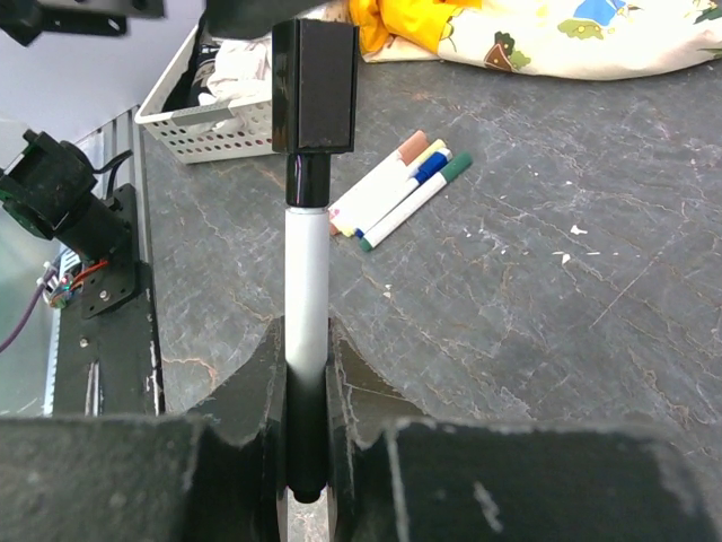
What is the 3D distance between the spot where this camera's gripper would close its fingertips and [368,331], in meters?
0.226

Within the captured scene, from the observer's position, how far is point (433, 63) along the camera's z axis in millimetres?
531

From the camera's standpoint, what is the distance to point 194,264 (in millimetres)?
484

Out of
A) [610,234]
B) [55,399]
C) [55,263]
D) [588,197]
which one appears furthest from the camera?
[55,263]

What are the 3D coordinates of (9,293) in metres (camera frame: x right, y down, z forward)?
(-0.443, 0.028, 0.572)

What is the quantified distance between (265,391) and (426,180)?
1.198ft

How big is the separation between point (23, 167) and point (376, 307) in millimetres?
347

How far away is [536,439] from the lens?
35 millimetres

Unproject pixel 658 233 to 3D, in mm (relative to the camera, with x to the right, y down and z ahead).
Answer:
(196, -25, 342)

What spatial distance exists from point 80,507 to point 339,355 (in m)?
0.083

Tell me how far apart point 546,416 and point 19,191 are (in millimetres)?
466

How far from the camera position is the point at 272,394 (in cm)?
8.9

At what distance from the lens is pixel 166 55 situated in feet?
2.329

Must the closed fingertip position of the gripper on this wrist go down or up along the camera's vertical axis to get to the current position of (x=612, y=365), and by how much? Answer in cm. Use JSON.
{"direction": "down", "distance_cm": 3.9}

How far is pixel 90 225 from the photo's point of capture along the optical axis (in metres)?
0.492

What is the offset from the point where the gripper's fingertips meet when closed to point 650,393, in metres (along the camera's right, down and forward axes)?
(0.178, 0.052, 0.140)

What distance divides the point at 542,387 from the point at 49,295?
516mm

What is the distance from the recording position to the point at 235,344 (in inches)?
16.05

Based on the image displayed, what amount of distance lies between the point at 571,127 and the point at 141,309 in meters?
0.426

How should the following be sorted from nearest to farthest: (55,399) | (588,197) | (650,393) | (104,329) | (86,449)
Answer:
(86,449), (650,393), (588,197), (55,399), (104,329)

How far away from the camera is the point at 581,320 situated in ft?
1.067

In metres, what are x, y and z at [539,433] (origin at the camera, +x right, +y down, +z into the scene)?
(0.012, 0.011, 0.035)

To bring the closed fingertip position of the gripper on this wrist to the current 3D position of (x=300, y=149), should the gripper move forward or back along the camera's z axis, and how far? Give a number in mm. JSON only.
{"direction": "back", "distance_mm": 53}

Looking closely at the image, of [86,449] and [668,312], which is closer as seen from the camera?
[86,449]

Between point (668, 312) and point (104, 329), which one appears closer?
point (668, 312)

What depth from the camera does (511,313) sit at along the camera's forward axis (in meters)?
0.343

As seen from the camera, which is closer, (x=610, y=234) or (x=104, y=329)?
(x=610, y=234)
